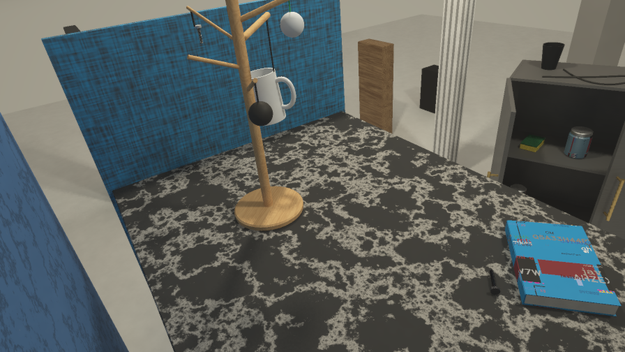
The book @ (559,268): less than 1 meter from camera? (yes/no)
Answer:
Yes.
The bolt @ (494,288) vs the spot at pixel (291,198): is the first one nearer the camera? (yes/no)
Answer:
Yes.
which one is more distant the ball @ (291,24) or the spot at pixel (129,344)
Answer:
spot at pixel (129,344)
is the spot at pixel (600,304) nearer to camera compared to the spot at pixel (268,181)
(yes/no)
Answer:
Yes.
